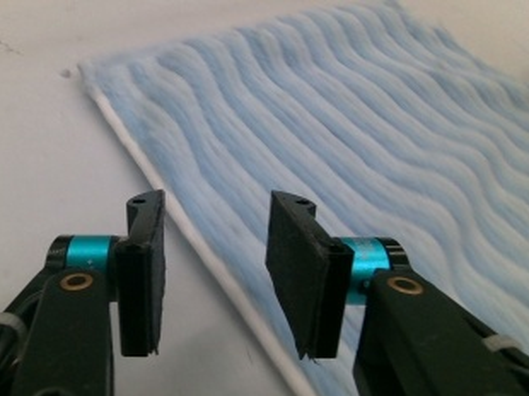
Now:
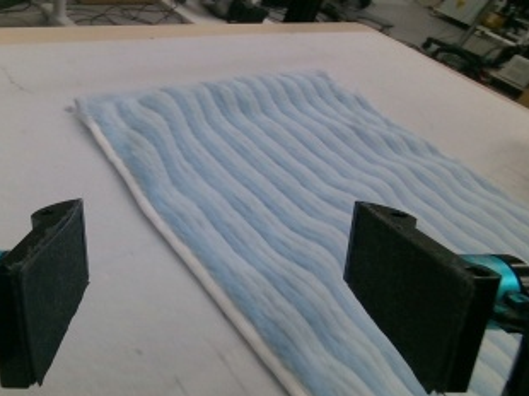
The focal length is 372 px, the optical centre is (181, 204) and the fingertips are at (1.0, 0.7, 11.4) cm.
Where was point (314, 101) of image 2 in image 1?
[382, 41]
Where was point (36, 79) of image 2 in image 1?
[30, 37]
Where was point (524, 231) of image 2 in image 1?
out of view
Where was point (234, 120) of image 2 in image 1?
[278, 77]
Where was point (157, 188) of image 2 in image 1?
[182, 180]
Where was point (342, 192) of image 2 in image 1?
[419, 169]
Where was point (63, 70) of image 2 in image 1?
[65, 24]
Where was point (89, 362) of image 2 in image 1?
out of view
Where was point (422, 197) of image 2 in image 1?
[524, 168]
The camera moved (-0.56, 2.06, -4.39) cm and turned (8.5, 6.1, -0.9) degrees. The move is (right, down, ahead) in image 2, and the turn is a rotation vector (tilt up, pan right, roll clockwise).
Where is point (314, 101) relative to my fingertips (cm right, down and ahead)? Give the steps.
In image 1: (382, 41)
Lens distortion: small
Without the rotation = (382, 41) rotated by (-8.5, -6.1, 0.9) degrees = (327, 112)
Shift in x = 327 − 314 = 13 px
Pixels from centre = 327 − 181 = 146 px
Depth = (focal length × move right − pixels from centre × move ahead) ÷ shift = (372 × (-0.56) − 146 × (-4.39)) ÷ 13 = (-208.32 − (-640.94)) ÷ 13 = 432.62 ÷ 13 = 33.3 cm
Right of the camera = (x − centre x) × depth ÷ focal length = (314 − 181) × 33.3 ÷ 372 = 11.9 cm
Down from the camera = (y − centre y) × depth ÷ focal length = (101 − 204) × 33.3 ÷ 372 = -9.2 cm
Offset = (right, down, depth) − fingertips = (11.9, -9.2, 33.3) − (1.0, 0.7, 11.4) = (10.9, -9.9, 21.9) cm
Is that point where the fingertips would close? no
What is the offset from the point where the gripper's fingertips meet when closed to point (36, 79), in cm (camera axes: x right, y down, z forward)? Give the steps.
In image 1: (30, 37)
Lens distortion: small
Without the rotation = (30, 37) rotated by (-8.5, -6.1, 0.9) degrees = (-6, 91)
Shift in x = -6 − 36 = -42 px
Pixels from centre = -6 − 181 = -187 px
Depth = (focal length × move right − pixels from centre × move ahead) ÷ shift = (372 × (-0.56) − (-187) × (-4.39)) ÷ (-42) = (-208.32 − 820.93) ÷ (-42) = -1029.25 ÷ (-42) = 24.5 cm
Right of the camera = (x − centre x) × depth ÷ focal length = (36 − 181) × 24.5 ÷ 372 = -9.5 cm
Down from the camera = (y − centre y) × depth ÷ focal length = (79 − 204) × 24.5 ÷ 372 = -8.2 cm
Offset = (right, down, depth) − fingertips = (-9.5, -8.2, 24.5) − (1.0, 0.7, 11.4) = (-10.5, -8.9, 13.1) cm
Is that point where the fingertips would close? no
